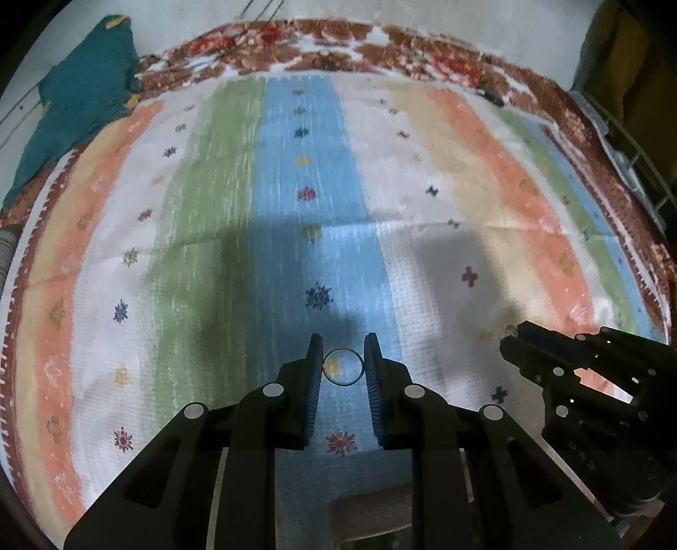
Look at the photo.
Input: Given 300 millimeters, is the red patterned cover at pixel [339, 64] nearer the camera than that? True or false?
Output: false
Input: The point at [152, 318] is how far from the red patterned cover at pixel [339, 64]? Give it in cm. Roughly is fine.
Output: 60 centimeters
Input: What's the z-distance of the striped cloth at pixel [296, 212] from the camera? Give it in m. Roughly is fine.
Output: 0.25 meters
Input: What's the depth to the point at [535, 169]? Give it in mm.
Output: 358 millimeters
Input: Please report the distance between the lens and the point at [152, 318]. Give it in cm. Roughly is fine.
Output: 18 centimeters
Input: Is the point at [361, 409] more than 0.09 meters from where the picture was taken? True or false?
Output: true
